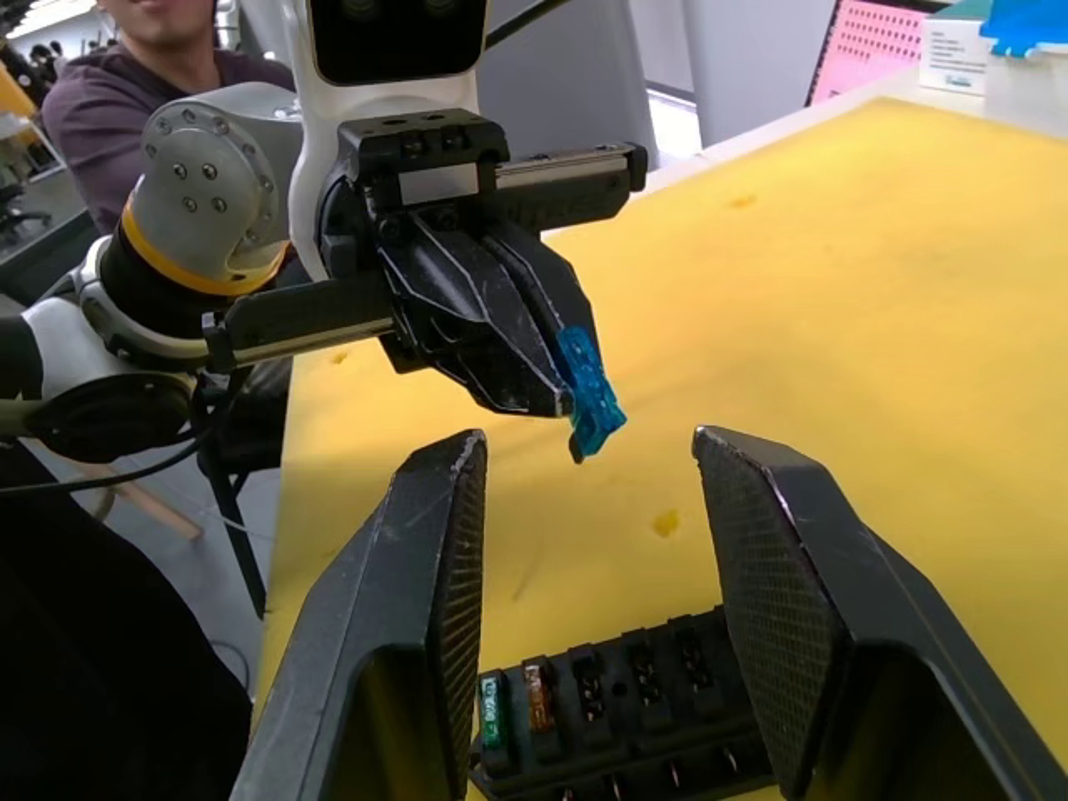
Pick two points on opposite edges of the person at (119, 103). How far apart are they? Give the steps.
Physical span ≈ 27.1 cm
Edges: (60, 151), (216, 28)
Apparent span = √((216 - 60)² + (151 - 28)²) = 199 px
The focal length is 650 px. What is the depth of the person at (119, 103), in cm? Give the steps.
Depth = focal length · physical span / apparent span = 650 · 27.1 / 199 = 88.5 cm
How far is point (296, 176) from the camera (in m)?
0.172
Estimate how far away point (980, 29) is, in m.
0.459
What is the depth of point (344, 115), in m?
0.162
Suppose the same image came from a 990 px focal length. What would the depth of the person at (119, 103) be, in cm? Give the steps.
Depth = focal length · physical span / apparent span = 990 · 27.1 / 199 = 134.8 cm
